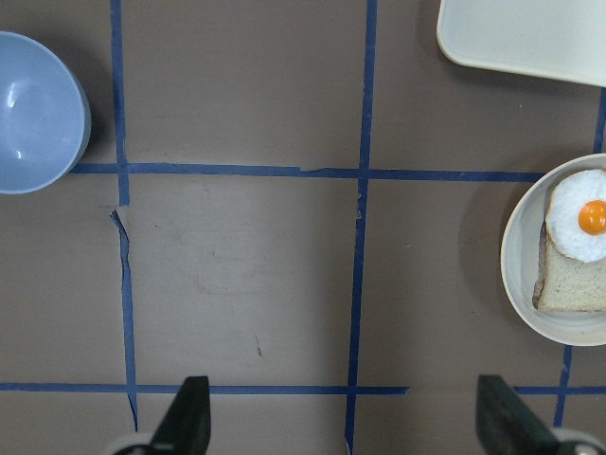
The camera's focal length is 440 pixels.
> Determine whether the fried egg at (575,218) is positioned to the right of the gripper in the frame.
Yes.
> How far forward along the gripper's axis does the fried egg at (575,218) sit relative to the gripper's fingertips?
0.280m or so.
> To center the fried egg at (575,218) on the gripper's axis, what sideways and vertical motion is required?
Move the gripper 0.252m right and 0.037m up.
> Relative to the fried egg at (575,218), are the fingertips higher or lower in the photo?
The fingertips are lower in the photo.
